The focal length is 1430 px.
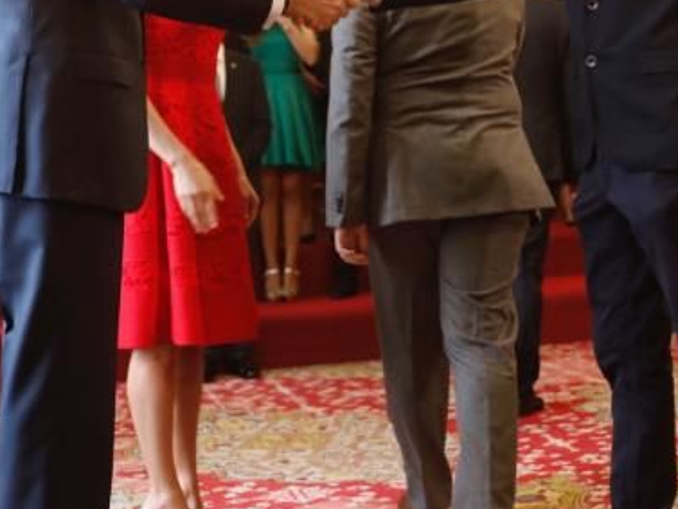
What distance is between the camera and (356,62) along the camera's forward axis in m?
2.96

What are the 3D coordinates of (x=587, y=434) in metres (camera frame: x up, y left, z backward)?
(-0.55, -0.75, -4.33)

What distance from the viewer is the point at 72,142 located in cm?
229

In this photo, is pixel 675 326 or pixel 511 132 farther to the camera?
pixel 511 132

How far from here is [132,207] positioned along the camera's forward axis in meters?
2.41

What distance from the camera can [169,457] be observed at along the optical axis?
306 cm

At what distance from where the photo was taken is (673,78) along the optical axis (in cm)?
237

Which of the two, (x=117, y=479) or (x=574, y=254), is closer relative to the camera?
(x=117, y=479)

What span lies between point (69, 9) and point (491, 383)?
1145mm

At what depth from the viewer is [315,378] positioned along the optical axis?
19.3 ft

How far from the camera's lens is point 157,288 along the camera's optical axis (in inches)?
117

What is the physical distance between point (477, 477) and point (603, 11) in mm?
959

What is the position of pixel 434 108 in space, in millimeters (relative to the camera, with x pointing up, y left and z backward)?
(302, -197, -2952)

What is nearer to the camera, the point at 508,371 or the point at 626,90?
the point at 626,90

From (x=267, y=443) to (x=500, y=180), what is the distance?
6.13 ft

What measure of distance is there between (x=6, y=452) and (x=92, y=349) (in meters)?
0.20

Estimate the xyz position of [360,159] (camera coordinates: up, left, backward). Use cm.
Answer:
(20, -5, -296)

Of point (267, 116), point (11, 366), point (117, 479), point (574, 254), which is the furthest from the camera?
point (574, 254)

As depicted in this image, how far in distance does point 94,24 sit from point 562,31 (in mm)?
2644

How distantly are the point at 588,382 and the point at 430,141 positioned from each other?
2675 mm

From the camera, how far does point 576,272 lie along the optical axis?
24.8ft

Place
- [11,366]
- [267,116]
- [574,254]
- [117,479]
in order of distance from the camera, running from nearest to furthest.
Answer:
[11,366] → [117,479] → [267,116] → [574,254]

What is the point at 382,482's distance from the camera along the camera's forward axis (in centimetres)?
385
